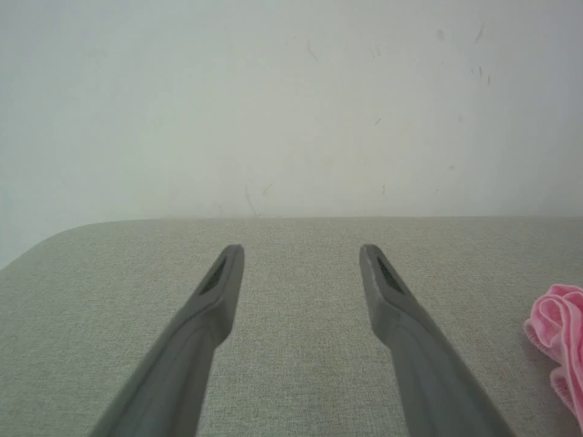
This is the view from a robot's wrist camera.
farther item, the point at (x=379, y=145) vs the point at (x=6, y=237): The point at (x=6, y=237).
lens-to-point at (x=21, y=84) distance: 499 millimetres.
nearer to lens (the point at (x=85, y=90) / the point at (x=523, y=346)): The point at (x=523, y=346).
